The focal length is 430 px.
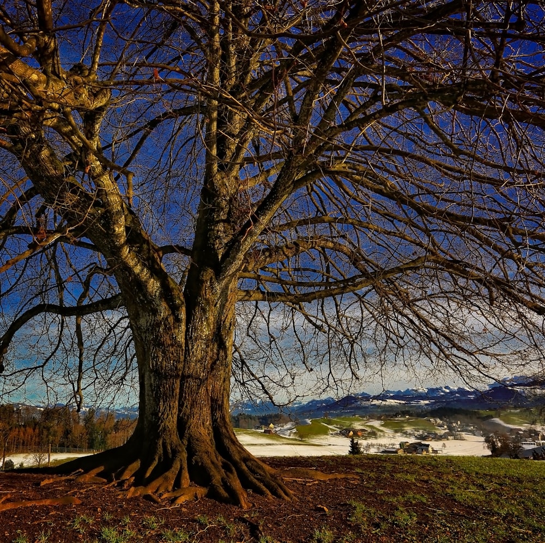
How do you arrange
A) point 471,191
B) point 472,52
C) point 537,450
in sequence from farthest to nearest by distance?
1. point 537,450
2. point 471,191
3. point 472,52

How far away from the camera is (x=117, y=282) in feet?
16.9

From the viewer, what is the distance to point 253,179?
5.53 metres

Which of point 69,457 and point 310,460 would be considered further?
point 69,457

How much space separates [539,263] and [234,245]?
11.5 feet

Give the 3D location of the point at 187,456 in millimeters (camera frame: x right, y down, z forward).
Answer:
(-958, 2085, 4867)

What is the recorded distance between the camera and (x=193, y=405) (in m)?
5.12

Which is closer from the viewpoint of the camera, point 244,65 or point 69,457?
point 244,65

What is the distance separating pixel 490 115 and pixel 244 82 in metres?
2.95

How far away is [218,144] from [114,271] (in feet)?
7.68

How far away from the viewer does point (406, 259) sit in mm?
5664

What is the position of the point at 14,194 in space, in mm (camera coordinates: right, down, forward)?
(-1890, -561, 3154)

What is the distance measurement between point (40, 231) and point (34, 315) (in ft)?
12.1

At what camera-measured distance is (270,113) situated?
10.5 ft

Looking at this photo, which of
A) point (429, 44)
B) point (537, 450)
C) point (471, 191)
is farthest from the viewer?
point (537, 450)

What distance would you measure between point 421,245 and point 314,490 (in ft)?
10.5

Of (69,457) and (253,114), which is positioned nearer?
(253,114)

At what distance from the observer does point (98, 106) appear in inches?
179

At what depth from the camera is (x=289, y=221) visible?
5.85 meters

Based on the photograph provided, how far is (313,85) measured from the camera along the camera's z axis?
4000 millimetres

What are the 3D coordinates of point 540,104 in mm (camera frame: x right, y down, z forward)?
(1902, -1183, 3051)

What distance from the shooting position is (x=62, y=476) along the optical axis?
4.85 metres

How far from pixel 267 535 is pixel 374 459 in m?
5.68
